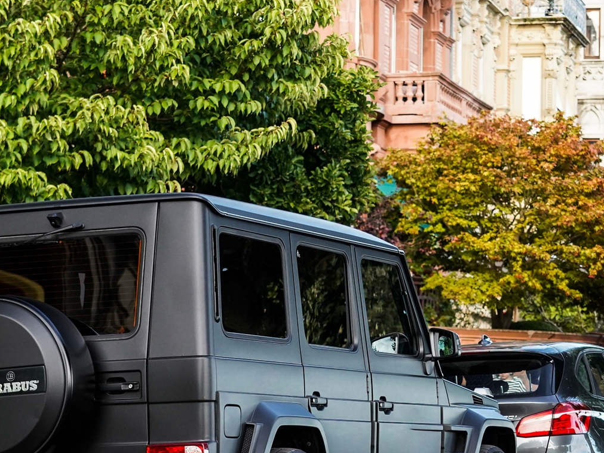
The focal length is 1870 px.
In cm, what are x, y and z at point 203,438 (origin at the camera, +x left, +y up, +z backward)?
(52, -112, -985)

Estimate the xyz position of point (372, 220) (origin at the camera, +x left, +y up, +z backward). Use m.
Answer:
(-1.28, 0.11, -34.08)

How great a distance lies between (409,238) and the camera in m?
36.1

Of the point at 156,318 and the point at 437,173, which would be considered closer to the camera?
the point at 156,318

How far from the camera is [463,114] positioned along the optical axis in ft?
126

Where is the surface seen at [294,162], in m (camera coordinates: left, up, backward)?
(0.10, 0.87, -25.36)

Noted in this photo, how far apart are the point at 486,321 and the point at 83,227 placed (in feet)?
105

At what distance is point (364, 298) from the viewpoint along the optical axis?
12.0 metres

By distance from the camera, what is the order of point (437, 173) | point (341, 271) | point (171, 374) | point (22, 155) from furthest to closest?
point (437, 173), point (22, 155), point (341, 271), point (171, 374)

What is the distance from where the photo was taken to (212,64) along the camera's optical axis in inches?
889

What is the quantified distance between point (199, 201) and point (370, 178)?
61.9ft

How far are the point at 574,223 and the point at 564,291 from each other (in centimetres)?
168

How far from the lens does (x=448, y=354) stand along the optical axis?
1283cm

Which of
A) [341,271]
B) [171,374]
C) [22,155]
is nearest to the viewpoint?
[171,374]

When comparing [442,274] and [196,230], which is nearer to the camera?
[196,230]

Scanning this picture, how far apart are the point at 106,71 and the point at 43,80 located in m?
2.00

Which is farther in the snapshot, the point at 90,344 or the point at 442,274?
the point at 442,274

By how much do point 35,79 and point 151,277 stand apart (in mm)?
9963

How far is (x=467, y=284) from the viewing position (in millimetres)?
35411

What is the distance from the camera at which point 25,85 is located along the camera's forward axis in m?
19.6

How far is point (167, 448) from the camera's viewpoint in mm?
9900

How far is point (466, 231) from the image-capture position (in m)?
35.5

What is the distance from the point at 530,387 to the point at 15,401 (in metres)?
6.35
